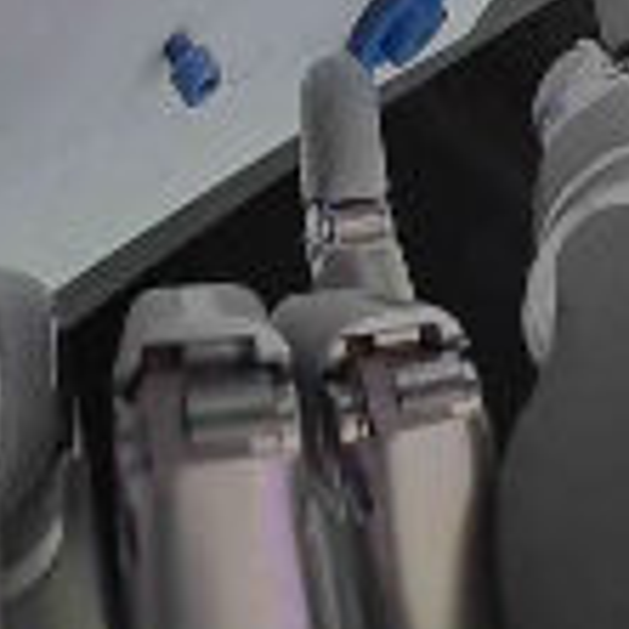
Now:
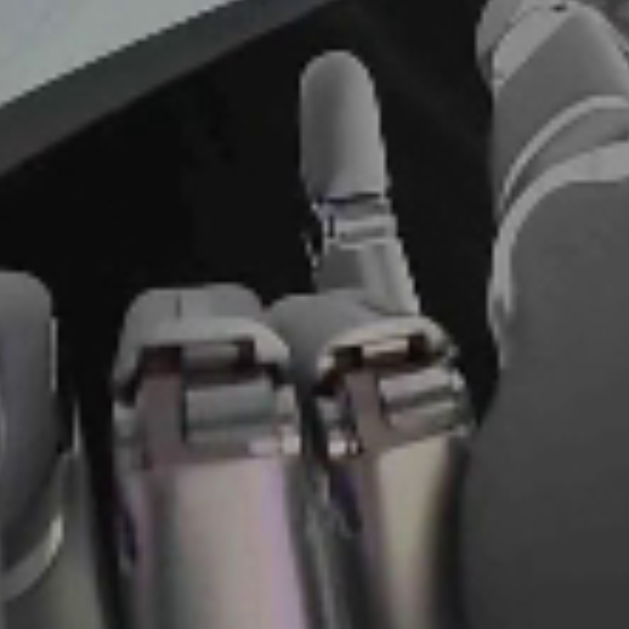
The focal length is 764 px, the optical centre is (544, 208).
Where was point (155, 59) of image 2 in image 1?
[250, 178]
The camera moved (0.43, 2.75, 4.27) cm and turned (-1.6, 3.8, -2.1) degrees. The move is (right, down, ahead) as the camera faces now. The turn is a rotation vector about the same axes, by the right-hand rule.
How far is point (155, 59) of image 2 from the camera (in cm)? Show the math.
Match in image 1: (250, 178)
Lens distortion: too large to triangulate
Depth: about 33.5 cm
